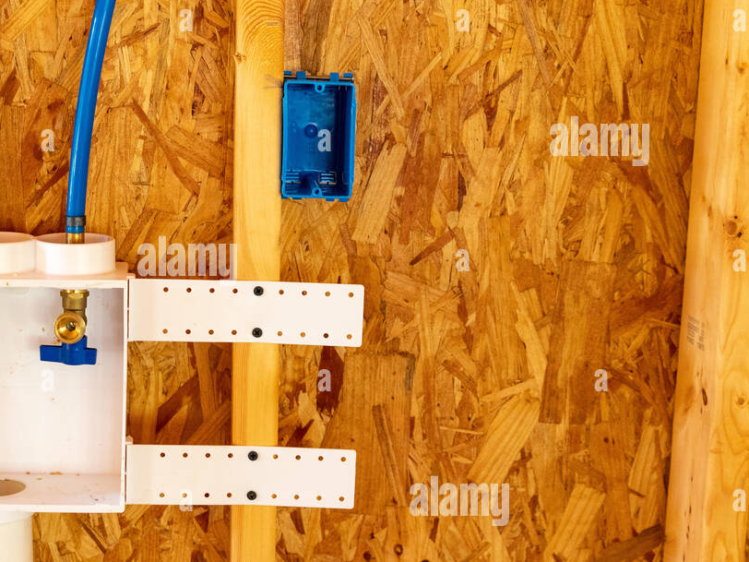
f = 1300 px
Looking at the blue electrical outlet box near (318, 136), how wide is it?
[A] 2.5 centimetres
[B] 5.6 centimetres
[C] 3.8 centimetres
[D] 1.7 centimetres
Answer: B
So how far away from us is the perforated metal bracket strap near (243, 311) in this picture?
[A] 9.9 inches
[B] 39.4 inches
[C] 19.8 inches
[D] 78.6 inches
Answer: B
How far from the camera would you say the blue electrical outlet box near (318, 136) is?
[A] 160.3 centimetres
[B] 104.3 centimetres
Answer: B
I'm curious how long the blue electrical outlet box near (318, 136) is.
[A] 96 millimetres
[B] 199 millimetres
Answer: A
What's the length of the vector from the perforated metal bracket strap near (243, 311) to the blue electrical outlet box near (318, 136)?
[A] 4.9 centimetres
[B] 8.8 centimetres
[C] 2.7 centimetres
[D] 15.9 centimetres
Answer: D
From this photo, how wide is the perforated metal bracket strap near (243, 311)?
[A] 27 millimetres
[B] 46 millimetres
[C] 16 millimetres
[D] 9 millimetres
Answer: B
